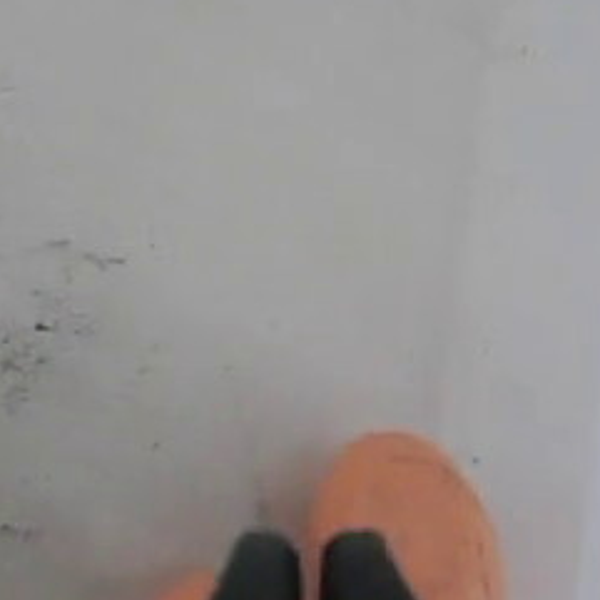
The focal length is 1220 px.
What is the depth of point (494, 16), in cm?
33.2
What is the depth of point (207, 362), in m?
0.29
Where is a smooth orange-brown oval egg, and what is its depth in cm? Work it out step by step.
Location: (397, 486)
Opposite edges: (335, 463), (504, 598)
Size in pixels = sqrt((504 - 335)^2 + (598 - 463)^2) = 216 px
Actual size ≈ 4.6 cm
Depth = focal length * actual size / size in pixels = 1220 * 4.6 / 216 = 26.0 cm
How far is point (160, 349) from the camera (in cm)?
29.2
